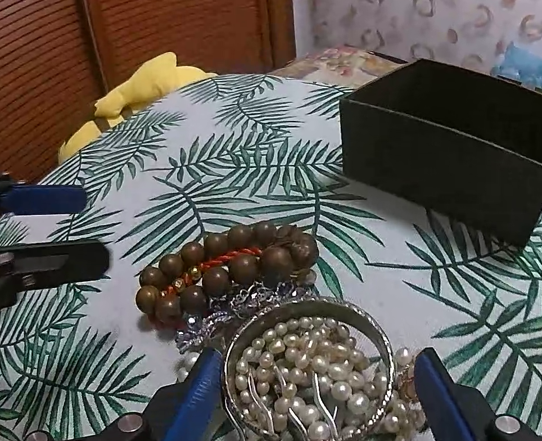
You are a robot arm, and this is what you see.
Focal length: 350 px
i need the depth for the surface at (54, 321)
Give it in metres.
0.178 metres
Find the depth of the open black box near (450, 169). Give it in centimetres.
16.7 centimetres
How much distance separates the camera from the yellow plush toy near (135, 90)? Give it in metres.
0.656 metres
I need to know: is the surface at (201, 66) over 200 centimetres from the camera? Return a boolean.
False
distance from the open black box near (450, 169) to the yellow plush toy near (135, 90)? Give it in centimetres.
66.8 centimetres
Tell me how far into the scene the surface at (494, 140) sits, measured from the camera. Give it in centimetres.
23.6 centimetres
